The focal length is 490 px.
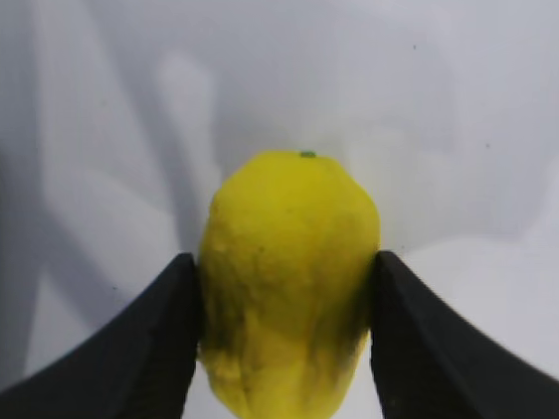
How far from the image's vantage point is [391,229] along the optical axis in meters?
0.143

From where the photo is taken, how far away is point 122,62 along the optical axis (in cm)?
15.7

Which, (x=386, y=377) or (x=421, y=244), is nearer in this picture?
(x=386, y=377)

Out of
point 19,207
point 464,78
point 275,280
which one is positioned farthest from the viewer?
point 19,207

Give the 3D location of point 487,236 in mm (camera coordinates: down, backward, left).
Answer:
(8, -137, -58)

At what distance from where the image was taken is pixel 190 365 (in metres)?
0.109

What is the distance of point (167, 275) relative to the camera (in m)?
0.104

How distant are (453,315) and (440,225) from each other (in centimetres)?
5.4

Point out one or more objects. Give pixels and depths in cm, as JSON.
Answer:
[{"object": "lemon", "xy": [287, 286], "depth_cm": 10.2}]

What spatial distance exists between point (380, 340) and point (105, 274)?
103 millimetres

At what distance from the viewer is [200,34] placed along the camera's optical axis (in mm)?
149

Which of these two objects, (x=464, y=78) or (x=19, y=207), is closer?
(x=464, y=78)

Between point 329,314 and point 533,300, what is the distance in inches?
2.63

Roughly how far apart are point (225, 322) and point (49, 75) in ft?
0.358

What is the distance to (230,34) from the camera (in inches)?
5.77

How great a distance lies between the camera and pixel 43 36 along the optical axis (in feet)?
0.532

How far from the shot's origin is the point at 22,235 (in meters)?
0.174

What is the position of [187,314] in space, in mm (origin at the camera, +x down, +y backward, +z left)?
(22, -104, 19)
